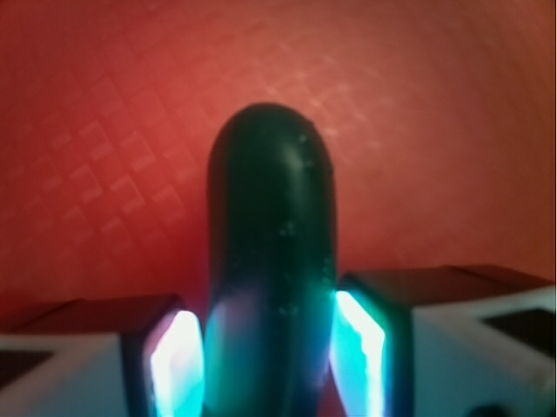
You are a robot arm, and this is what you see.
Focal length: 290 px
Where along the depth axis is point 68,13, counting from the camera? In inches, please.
2.9 in

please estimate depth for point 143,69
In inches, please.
2.9 in

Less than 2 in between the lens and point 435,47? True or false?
false

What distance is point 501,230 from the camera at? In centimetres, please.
7.9 cm

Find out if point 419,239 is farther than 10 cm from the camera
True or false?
false

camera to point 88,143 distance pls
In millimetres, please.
75 mm

